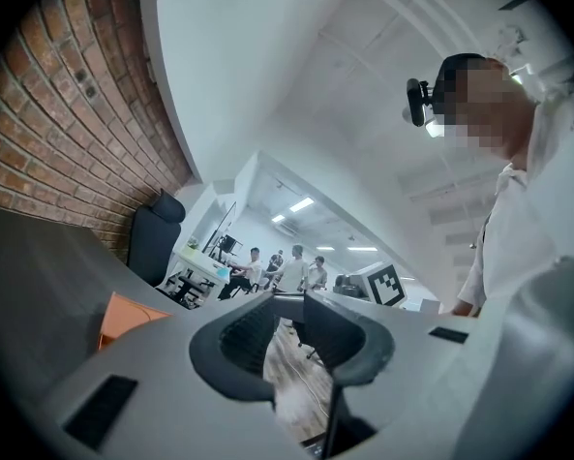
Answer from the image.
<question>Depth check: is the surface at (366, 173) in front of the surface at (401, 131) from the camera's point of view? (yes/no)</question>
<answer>No.</answer>
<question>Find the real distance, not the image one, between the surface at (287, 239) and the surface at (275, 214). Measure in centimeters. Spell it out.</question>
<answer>Ninety-nine centimetres.</answer>
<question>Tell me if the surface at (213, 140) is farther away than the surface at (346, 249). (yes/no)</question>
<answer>No.</answer>
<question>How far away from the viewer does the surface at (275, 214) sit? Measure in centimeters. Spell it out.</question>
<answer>Four hundred ninety-seven centimetres.</answer>
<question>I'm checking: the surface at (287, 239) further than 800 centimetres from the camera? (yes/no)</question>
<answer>No.</answer>
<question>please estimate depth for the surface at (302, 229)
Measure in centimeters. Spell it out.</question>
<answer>Five hundred forty-two centimetres.</answer>
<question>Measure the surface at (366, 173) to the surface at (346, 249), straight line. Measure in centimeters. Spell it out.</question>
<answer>Three hundred forty-eight centimetres.</answer>
